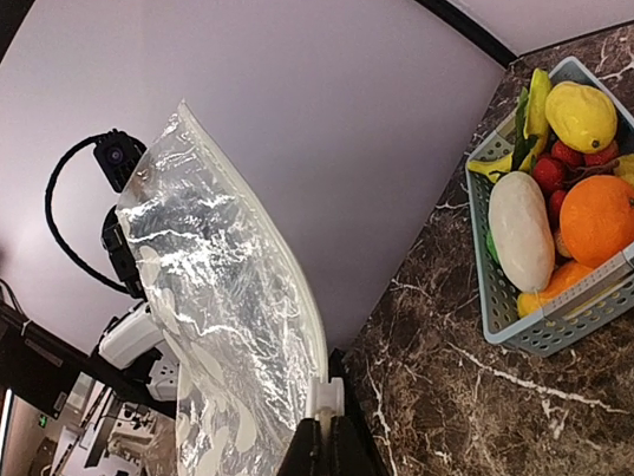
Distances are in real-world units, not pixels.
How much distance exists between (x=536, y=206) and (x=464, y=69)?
53.9 centimetres

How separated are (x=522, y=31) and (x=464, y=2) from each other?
129 millimetres

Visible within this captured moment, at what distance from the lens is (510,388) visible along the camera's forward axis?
36.4cm

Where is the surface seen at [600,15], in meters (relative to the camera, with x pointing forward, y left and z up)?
(0.450, -0.436, 0.340)

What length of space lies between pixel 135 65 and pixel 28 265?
459 millimetres

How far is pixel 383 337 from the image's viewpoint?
672 mm

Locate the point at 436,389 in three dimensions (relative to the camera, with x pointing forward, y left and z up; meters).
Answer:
(0.474, -0.150, -0.192)

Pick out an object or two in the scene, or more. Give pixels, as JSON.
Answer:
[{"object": "zipper", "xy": [312, 328]}]

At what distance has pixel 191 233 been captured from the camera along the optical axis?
0.208 m

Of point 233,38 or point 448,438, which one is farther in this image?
point 233,38

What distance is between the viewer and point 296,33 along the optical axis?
69.6cm

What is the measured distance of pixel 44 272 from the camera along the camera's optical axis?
2.297 feet

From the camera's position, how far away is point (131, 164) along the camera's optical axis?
331mm

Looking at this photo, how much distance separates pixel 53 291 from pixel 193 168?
2.302 ft

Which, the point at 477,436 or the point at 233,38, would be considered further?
the point at 233,38

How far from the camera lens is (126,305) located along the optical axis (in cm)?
73.6

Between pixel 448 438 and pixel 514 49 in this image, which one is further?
pixel 514 49

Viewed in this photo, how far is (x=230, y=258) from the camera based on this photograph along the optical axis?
0.600 feet
